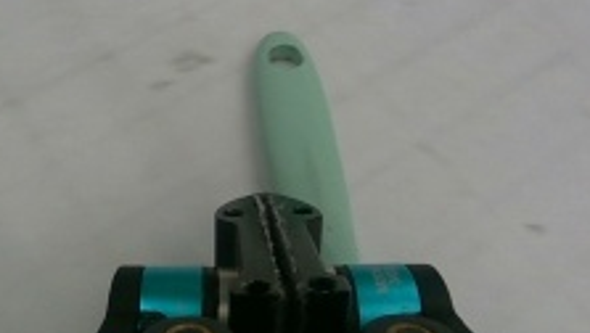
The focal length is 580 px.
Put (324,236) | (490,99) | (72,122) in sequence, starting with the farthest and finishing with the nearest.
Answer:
(490,99), (72,122), (324,236)

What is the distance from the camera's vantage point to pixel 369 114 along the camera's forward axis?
0.137 metres

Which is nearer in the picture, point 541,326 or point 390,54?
point 541,326

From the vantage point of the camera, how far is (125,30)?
0.138 metres

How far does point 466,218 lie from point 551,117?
0.037 metres

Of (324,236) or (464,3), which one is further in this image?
(464,3)

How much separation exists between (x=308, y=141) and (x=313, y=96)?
1.3 cm

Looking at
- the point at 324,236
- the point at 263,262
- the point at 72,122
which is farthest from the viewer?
the point at 72,122

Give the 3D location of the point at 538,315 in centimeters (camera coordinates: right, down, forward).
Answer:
(4.7, 3.0, 11.9)

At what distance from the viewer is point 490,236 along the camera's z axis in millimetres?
126

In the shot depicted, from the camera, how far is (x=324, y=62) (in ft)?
0.468

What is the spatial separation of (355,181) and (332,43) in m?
0.038

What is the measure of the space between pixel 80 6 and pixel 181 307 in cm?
9.4

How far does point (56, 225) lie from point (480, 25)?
0.114 meters

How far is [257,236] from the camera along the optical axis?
8.8 cm

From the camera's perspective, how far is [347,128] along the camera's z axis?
0.439 feet

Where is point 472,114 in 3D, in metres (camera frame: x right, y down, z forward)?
(0.040, -0.011, 0.142)

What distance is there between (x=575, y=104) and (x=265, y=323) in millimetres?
107

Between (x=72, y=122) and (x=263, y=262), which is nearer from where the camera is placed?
(x=263, y=262)

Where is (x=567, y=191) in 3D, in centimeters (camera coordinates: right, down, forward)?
(5.8, 0.6, 13.5)

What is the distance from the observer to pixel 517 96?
14.7cm

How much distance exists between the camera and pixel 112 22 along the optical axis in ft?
0.455

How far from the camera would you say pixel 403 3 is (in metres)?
0.157
